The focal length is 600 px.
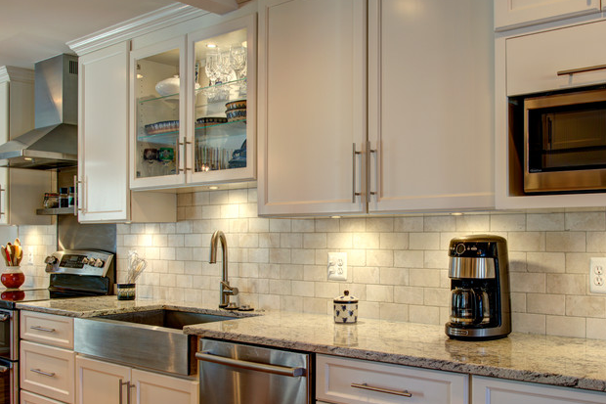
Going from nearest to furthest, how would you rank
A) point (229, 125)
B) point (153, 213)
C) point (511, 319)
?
point (511, 319) → point (229, 125) → point (153, 213)

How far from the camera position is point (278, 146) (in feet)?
8.59

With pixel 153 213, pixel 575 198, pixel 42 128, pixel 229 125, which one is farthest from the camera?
pixel 42 128

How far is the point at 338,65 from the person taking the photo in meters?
2.42

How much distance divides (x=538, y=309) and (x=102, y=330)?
1.95 m

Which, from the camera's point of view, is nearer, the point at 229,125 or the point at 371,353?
the point at 371,353

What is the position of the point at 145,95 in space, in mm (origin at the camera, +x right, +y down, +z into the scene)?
(-825, -557, 3317)

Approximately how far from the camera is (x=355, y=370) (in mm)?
1881

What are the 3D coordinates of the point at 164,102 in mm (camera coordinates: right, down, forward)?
(-705, -509, 3228)

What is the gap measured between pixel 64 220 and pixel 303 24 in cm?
271

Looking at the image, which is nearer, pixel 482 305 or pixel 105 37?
pixel 482 305

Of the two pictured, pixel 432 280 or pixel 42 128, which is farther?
pixel 42 128

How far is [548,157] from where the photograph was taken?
5.77 feet

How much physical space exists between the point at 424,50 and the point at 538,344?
3.61ft

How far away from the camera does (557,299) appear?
204cm

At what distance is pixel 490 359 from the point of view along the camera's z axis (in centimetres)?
165

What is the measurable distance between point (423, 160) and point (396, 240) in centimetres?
52

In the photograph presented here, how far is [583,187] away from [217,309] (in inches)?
75.7

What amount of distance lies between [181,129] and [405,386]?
1.80m

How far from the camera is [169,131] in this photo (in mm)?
3171

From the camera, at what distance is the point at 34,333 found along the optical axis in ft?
10.9

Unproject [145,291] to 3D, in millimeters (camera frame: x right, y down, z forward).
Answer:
(-954, 548, 3728)

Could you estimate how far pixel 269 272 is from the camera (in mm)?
3046
